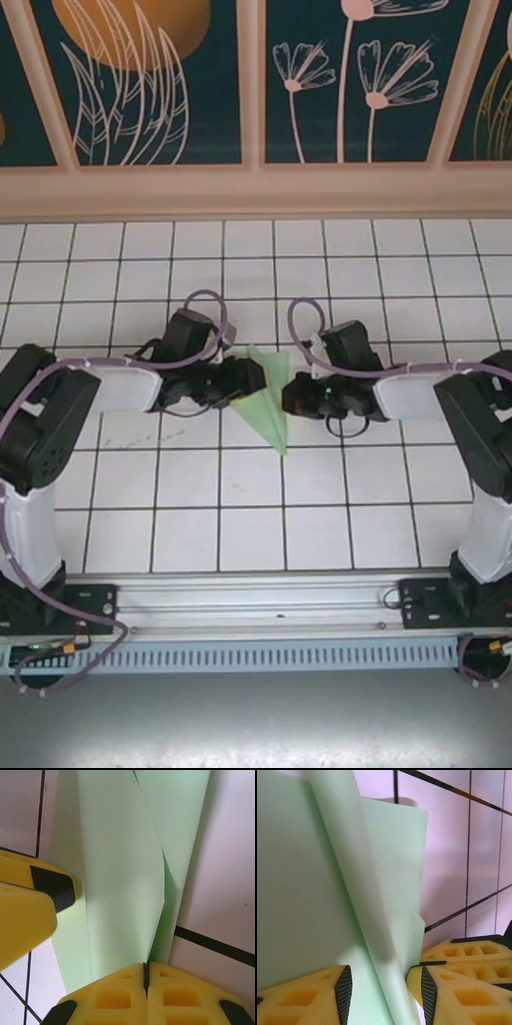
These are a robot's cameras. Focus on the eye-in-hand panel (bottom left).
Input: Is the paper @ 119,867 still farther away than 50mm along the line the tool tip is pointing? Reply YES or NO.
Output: NO
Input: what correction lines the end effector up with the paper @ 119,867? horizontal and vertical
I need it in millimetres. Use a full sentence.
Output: In its own frame, the gripper should go toward the paper @ 119,867 by 12mm to the left and 37mm up.
